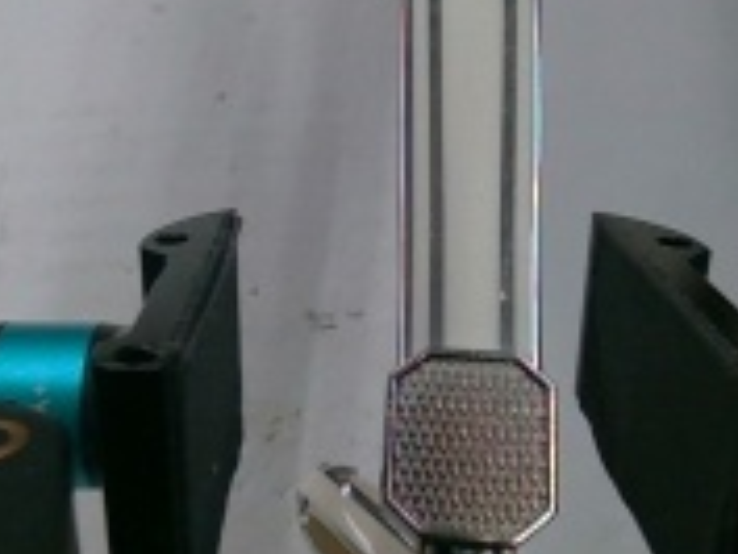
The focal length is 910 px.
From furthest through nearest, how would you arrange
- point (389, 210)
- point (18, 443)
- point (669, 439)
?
point (389, 210) > point (669, 439) > point (18, 443)

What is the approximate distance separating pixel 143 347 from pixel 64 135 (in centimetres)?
22.5

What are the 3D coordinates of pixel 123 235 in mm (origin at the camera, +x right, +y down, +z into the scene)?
(-74, -13, 267)

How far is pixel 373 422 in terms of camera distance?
24.4cm

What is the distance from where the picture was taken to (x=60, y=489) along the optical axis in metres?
0.06

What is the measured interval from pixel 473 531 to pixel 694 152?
0.20 metres

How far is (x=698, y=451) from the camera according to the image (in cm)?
8.3

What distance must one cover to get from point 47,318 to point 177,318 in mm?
190

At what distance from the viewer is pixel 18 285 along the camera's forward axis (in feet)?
0.86

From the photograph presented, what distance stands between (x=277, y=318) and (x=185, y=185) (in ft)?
0.17

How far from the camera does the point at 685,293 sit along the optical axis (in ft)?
0.29

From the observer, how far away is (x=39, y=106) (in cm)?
28.7

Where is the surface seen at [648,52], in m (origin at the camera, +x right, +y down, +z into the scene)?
(0.090, -0.073, 0.293)

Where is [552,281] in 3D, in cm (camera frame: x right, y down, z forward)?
(5.2, 0.1, 26.1)

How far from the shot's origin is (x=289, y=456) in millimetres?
241

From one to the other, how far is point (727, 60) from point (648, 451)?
9.15 inches

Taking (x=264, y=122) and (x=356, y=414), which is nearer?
(x=356, y=414)

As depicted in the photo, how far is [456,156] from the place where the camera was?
4.38 inches

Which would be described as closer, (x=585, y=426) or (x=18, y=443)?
(x=18, y=443)

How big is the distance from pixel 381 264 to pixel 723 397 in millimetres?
187

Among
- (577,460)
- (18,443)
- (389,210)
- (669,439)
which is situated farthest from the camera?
(389,210)

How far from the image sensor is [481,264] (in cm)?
10.7

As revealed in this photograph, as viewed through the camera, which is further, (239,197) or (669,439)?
(239,197)
